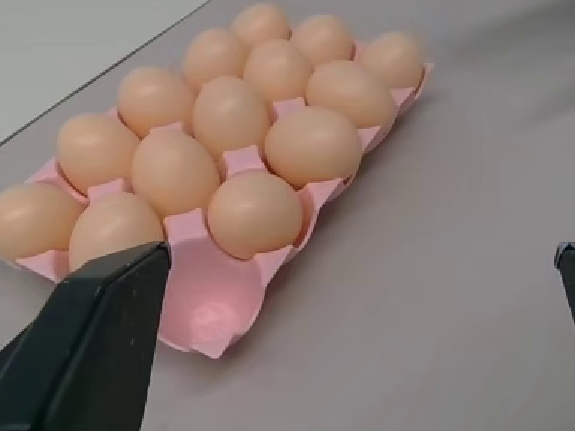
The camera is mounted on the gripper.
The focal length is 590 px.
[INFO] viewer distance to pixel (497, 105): 35.3 cm
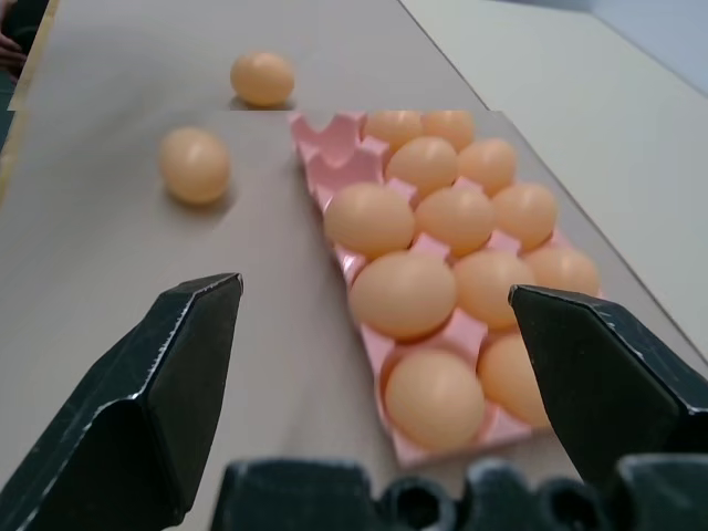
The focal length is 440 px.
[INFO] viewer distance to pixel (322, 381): 20.6 cm
